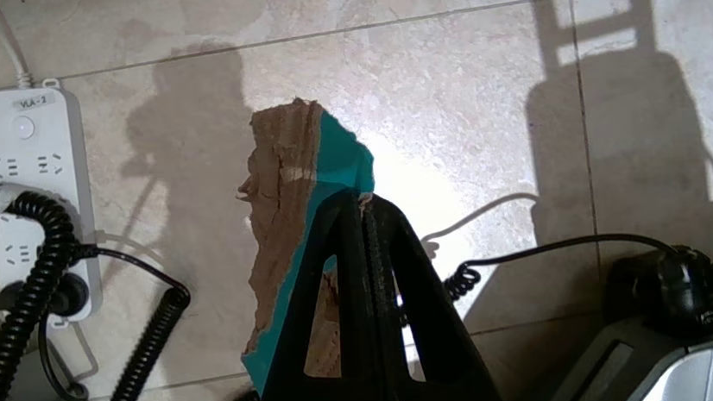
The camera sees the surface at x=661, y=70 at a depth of 61.4 cm.
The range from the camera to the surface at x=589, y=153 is 61.1 cm.
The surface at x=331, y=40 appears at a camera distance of 57.3 cm.
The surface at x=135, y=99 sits 55.5 cm from the camera.
